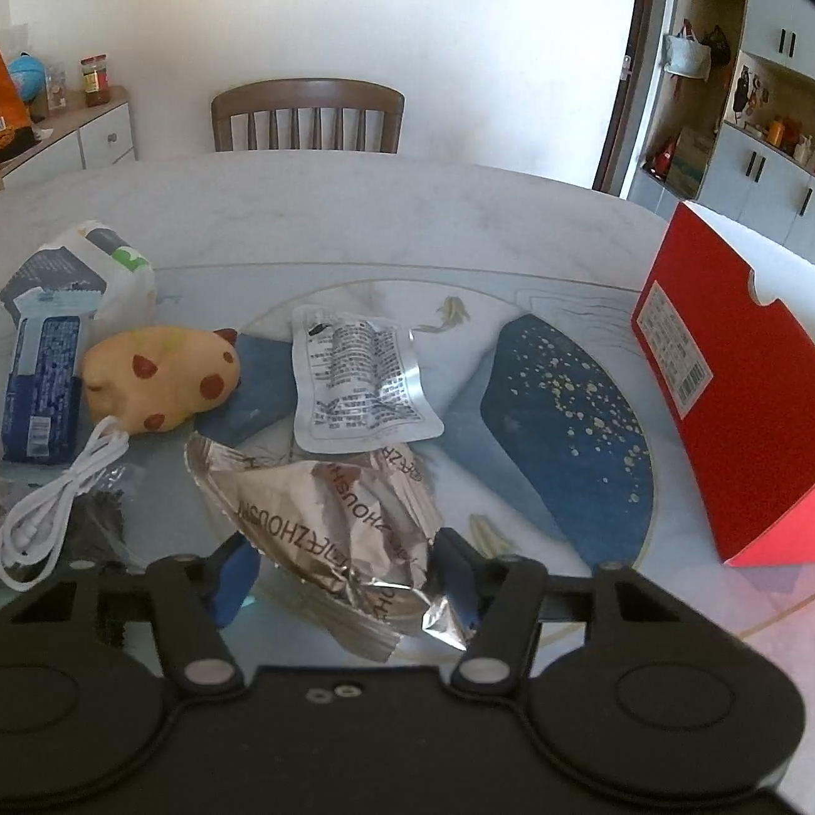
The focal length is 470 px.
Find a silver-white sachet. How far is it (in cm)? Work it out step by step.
Pixel: (359, 382)
Edge pixels: (296, 384), (420, 379)
Size in the image = sqrt((420 - 296)^2 + (384 - 379)^2) = 124 px
Actual size: about 5.9 cm
Depth = focal length * actual size / size in the image = 470 * 5.9 / 124 = 22.4 cm
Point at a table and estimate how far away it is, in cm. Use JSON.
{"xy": [333, 207], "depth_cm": 38.1}
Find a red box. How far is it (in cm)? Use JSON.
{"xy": [747, 401], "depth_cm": 16.8}
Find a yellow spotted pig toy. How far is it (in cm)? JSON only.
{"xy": [158, 382], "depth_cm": 18.1}
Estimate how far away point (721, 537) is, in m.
0.175
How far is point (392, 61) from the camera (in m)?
0.847
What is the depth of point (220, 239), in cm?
33.7
